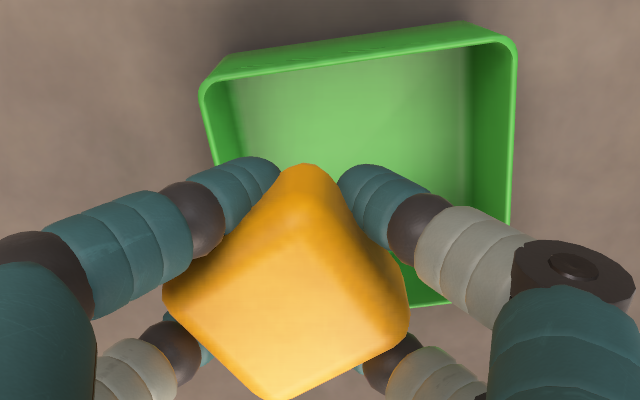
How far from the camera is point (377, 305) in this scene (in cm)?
10.1

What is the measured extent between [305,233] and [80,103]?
20.6cm

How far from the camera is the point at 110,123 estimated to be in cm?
25.5

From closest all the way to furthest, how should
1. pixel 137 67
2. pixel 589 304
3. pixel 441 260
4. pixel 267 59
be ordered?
pixel 589 304 → pixel 441 260 → pixel 267 59 → pixel 137 67

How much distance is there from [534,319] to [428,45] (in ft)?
0.478

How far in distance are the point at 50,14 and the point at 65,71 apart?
0.088 feet

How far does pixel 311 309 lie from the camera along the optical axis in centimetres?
10.0

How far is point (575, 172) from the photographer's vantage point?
10.82 inches

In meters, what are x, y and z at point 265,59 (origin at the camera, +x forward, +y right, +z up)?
(0.207, -0.023, 0.060)

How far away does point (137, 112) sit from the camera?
253 millimetres

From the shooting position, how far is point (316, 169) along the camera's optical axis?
0.109m

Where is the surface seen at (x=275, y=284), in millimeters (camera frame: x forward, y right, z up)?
(98, -9, -17)

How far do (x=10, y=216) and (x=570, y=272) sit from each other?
0.980ft

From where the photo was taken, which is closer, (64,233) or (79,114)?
(64,233)

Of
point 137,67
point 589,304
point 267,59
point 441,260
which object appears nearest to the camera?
point 589,304

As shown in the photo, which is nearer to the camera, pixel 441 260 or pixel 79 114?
pixel 441 260

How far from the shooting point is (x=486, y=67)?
0.726 ft

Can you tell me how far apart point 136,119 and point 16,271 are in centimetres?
20.4

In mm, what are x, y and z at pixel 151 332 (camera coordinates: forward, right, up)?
(112, -39, -31)

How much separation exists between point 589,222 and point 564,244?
24.0cm

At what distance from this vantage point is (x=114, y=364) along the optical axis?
0.101 m

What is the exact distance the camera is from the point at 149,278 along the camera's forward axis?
0.084 meters
